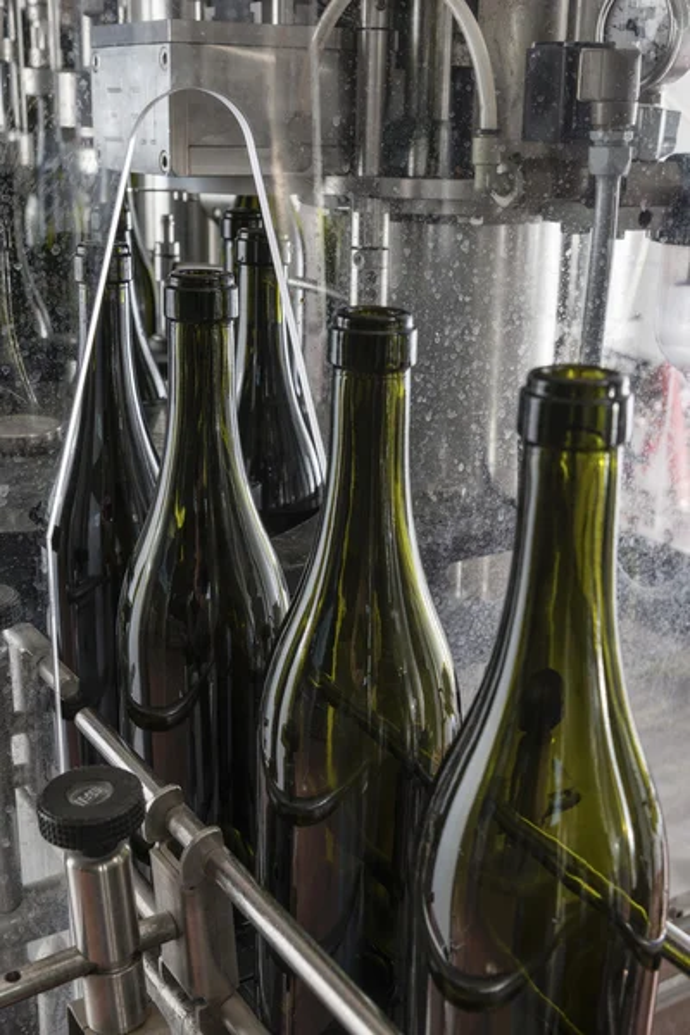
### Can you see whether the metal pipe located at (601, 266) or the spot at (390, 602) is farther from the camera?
metal pipe located at (601, 266)

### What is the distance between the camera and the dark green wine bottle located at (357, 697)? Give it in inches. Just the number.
24.8

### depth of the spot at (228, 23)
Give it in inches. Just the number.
27.2

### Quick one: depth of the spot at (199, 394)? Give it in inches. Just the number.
25.4

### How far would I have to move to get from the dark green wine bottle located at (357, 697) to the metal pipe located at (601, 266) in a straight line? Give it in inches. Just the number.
8.6

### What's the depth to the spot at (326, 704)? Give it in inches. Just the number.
24.7

